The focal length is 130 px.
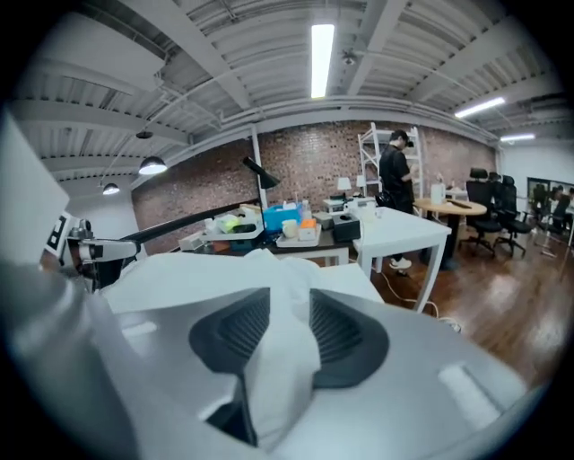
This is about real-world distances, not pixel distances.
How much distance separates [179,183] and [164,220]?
1.405 metres

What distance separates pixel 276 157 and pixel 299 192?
2.861 feet

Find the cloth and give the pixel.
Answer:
(282, 359)

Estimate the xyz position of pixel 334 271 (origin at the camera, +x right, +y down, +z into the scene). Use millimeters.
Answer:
(152, 156, 418)

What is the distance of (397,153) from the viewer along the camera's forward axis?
39.99 inches

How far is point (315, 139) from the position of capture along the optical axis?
245.1 centimetres

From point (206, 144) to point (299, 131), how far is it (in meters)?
2.203

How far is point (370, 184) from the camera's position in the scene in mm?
2476

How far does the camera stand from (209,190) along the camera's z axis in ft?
9.771

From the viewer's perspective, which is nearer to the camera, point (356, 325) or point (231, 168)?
point (356, 325)

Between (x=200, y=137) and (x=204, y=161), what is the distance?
26.88 inches

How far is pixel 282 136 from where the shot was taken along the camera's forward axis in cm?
250.9

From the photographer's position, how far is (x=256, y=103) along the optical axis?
2188mm

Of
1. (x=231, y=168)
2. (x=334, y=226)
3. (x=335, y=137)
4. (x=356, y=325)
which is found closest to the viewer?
(x=356, y=325)

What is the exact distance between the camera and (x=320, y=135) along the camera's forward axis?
2416 mm

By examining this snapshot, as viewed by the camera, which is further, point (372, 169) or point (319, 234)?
point (372, 169)

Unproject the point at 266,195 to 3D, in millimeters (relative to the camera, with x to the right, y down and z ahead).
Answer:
(-473, -624, 2846)

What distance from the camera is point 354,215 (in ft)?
2.245
